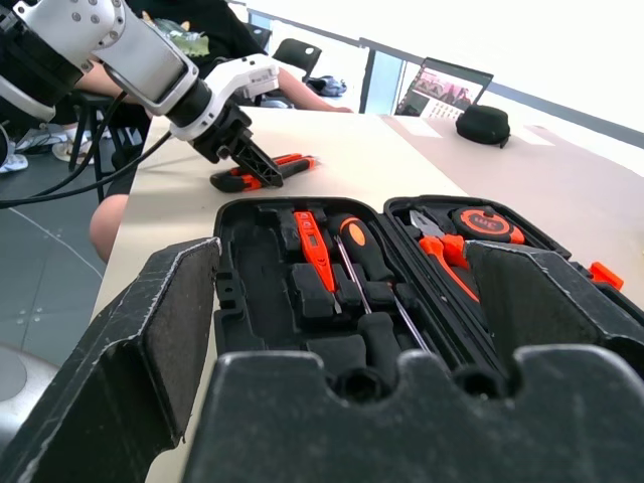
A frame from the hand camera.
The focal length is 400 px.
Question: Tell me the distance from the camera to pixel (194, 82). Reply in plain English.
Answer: Pixel (194, 82) appears at a camera distance of 34.8 centimeters.

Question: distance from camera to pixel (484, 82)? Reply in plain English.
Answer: By my estimate, pixel (484, 82) is 97.9 centimeters from the camera.

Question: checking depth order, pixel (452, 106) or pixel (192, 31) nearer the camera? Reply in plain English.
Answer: Of pixel (452, 106) and pixel (192, 31), the shallower in depth is pixel (452, 106).

